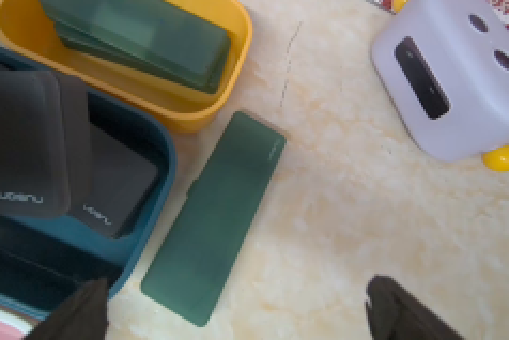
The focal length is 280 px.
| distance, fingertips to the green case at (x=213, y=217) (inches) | 7.5 |
